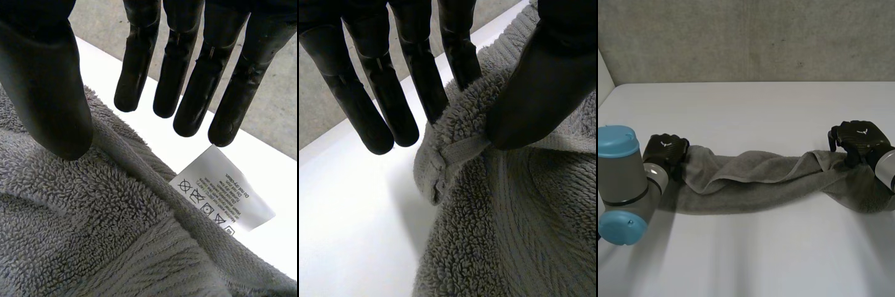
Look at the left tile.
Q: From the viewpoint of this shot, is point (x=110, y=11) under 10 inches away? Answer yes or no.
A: no
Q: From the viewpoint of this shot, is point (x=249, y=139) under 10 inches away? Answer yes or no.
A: no
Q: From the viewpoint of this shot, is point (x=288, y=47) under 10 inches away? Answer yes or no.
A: no
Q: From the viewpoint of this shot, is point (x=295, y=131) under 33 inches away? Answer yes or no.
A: yes
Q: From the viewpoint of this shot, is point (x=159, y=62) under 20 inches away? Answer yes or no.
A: no
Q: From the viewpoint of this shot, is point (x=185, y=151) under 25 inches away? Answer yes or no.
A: yes
